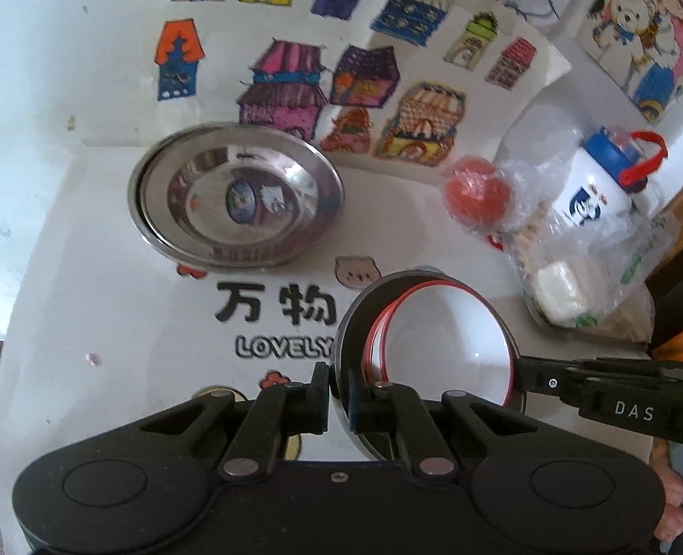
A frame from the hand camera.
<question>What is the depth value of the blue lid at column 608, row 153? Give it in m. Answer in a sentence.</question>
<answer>The depth is 0.274 meters.</answer>
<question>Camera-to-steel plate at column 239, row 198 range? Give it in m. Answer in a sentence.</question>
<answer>I'd say 0.259 meters.</answer>
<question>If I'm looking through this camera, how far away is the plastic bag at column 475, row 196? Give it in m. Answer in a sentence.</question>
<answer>The camera is 0.306 meters from the plastic bag at column 475, row 196.</answer>
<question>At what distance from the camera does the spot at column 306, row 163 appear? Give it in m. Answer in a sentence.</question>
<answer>I'd estimate 0.279 meters.</answer>
